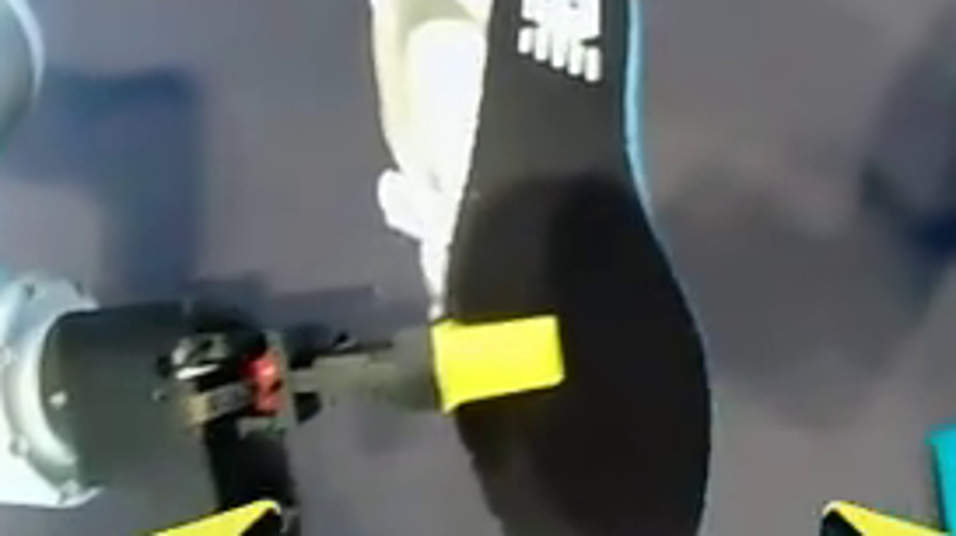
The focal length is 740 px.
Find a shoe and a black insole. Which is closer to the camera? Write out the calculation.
Shoe: at (432, 1), depth ≈ 39.6 cm
Black insole: at (597, 464), depth ≈ 23.6 cm
Depths: 23.6 < 39.6
Closer: black insole
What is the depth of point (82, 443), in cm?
21.8
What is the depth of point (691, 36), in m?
0.469
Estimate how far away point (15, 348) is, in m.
0.226
